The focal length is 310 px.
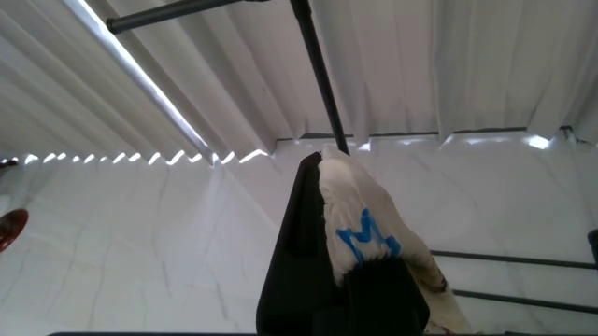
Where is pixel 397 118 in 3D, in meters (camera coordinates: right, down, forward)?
(0.504, -0.260, 1.505)

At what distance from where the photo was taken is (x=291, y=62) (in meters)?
1.371

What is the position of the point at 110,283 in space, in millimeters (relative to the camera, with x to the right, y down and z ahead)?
(-1011, 616, 1624)

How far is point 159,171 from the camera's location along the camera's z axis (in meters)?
2.036

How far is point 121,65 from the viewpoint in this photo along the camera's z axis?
139.8cm

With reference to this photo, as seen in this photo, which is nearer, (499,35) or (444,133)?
(499,35)

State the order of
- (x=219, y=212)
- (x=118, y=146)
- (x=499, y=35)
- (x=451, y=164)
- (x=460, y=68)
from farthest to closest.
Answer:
(x=118, y=146), (x=219, y=212), (x=451, y=164), (x=460, y=68), (x=499, y=35)

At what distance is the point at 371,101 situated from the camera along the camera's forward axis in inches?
57.84

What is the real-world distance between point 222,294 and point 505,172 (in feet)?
4.491

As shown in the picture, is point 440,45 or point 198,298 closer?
point 440,45

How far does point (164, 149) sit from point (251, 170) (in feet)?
2.225

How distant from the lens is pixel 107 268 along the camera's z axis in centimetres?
169.3

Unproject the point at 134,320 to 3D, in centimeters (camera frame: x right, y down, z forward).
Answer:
(-78.9, 73.2, 144.9)

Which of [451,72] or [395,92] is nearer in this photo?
[451,72]

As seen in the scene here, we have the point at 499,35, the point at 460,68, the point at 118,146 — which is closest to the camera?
the point at 499,35

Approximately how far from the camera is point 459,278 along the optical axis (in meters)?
1.113

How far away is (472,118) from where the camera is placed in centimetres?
138.5

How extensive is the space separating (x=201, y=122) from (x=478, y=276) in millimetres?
1460

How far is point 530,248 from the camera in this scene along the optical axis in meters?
1.092

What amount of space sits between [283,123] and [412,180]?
75.6 cm

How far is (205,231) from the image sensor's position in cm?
163.2

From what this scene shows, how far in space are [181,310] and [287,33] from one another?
133.3cm

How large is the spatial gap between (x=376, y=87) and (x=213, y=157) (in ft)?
3.539
